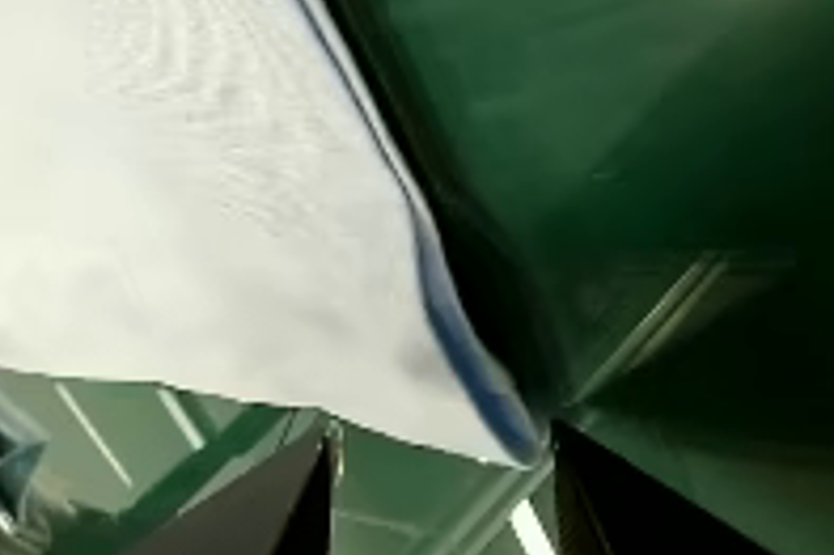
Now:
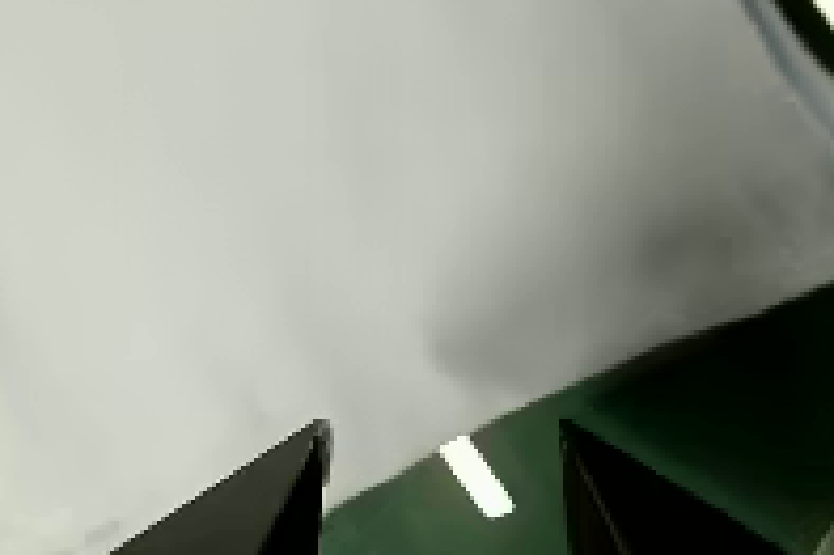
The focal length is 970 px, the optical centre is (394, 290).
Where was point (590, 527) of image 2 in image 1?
on the gripper
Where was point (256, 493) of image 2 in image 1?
on the gripper
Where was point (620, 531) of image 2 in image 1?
on the gripper
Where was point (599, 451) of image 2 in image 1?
on the gripper
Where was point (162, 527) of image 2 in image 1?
on the gripper
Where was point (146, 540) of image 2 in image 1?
on the gripper
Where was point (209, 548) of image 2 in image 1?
on the gripper
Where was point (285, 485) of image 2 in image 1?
on the gripper
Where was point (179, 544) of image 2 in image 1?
on the gripper
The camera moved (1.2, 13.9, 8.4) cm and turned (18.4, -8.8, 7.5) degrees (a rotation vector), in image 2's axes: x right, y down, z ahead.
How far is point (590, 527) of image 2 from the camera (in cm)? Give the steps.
Match in image 1: it moves with the camera, so can't triangulate
Estimated depth: about 17.5 cm
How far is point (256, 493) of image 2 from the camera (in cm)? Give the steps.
Match in image 1: it moves with the camera, so can't triangulate
Estimated depth: about 16.0 cm
